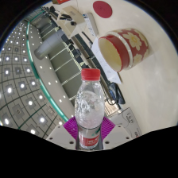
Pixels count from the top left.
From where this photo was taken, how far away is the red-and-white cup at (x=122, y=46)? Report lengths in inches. 3.3 inches
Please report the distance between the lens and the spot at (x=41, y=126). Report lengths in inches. 63.6 inches
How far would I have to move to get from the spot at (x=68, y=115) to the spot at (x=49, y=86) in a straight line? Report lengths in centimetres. 192.7 centimetres
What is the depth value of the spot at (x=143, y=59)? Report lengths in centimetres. 10.2 centimetres
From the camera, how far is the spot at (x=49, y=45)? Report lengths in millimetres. 2999 millimetres
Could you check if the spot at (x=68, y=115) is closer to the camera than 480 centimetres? yes
